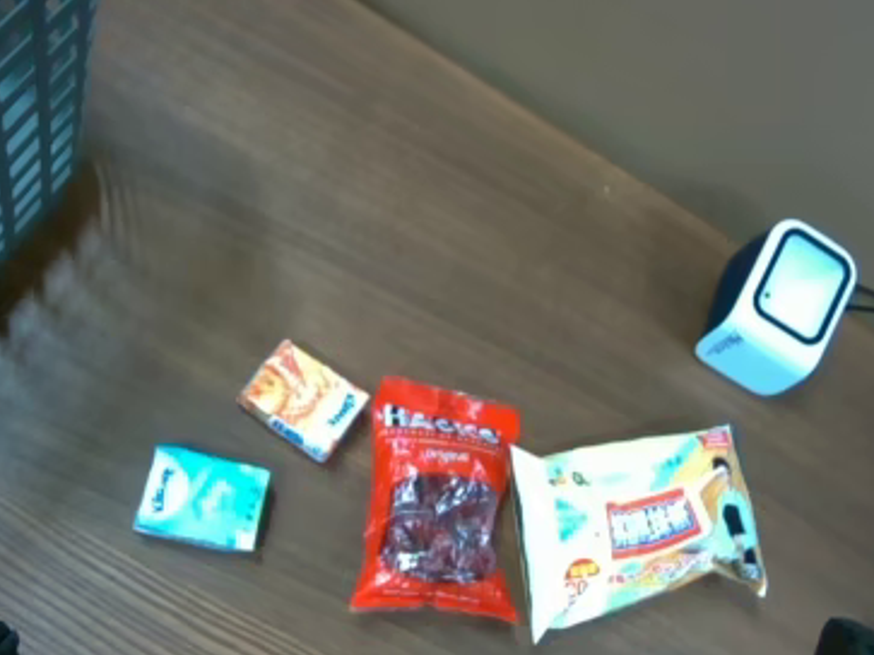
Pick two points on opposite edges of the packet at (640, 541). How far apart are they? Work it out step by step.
Real size ~ 11.4 cm
Edge pixels: (628, 442), (647, 595)
Size in pixels = sqrt((647 - 628)**2 + (595 - 442)**2) = 154 px
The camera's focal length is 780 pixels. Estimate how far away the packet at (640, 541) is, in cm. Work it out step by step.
Distance from the camera = focal length * real size / size in pixels = 780 * 11.4 / 154 = 57.7 cm
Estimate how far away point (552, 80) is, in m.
0.69
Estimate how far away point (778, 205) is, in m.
0.70
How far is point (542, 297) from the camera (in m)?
0.65
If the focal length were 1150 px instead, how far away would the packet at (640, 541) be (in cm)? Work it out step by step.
Distance from the camera = focal length * real size / size in pixels = 1150 * 11.4 / 154 = 85.1 cm
